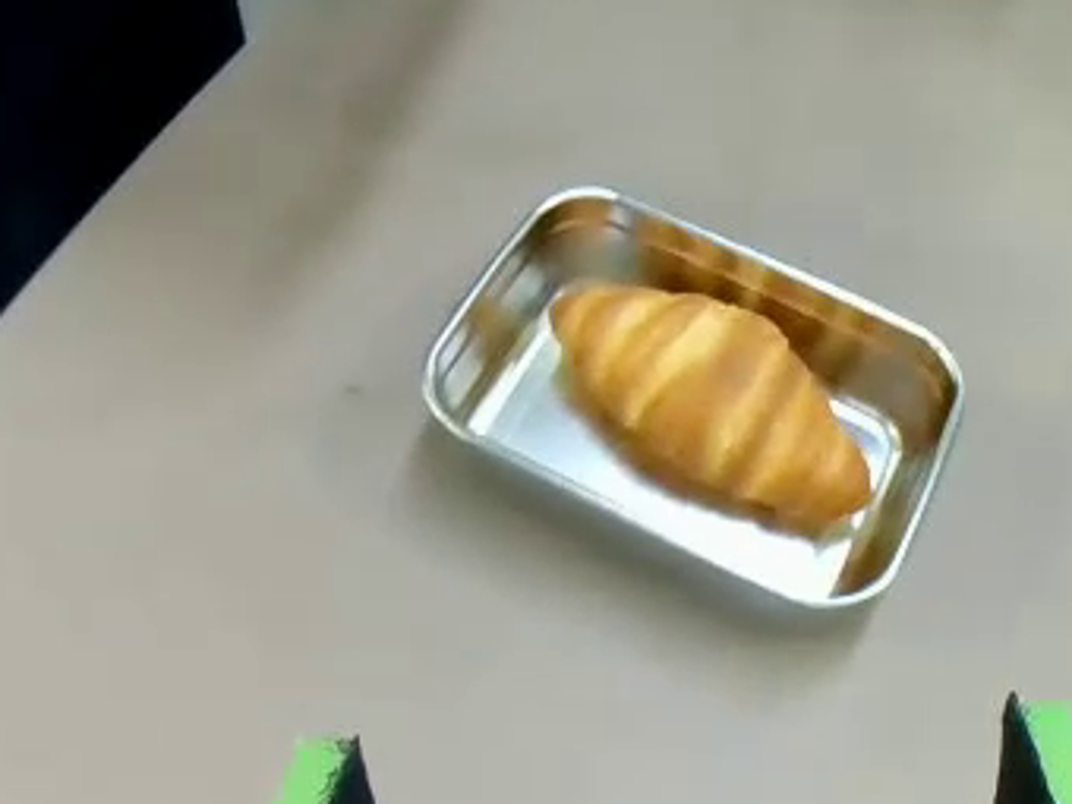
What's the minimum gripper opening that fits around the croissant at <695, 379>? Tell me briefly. Just about 76 millimetres.
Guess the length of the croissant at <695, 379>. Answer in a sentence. It's about 131 millimetres long.
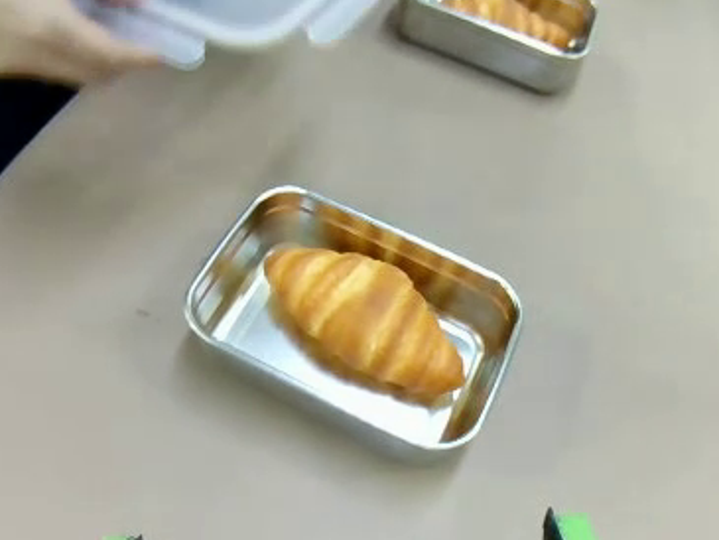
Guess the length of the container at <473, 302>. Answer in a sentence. It's about 199 millimetres long.
